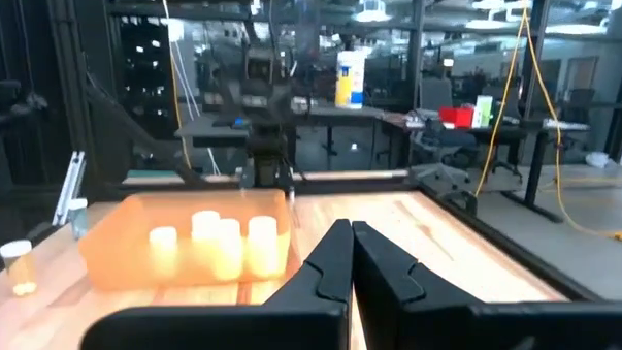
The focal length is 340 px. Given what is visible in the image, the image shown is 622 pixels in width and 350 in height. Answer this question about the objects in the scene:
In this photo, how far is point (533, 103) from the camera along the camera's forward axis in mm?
3259

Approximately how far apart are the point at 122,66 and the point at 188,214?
3277 millimetres

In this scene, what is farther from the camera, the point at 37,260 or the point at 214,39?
the point at 214,39

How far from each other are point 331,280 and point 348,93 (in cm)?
131.8

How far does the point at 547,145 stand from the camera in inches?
111.85

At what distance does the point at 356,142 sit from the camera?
334.0 cm

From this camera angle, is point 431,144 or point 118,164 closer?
point 118,164

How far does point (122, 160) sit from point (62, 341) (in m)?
0.546

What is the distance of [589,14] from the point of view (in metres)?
3.493

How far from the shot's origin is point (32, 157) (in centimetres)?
96.9

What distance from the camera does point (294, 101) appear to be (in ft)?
1.973

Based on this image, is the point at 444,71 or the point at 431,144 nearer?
the point at 431,144

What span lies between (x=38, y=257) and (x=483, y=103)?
2.753 metres

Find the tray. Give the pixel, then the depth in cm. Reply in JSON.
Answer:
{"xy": [123, 246], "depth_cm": 41.6}

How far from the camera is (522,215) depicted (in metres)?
2.794

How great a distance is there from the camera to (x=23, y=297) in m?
0.416

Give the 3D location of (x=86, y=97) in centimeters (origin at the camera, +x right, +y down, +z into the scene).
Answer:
(-44.6, -15.4, 67.4)

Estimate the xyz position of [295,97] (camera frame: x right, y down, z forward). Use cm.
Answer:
(-2.7, -13.9, 60.1)
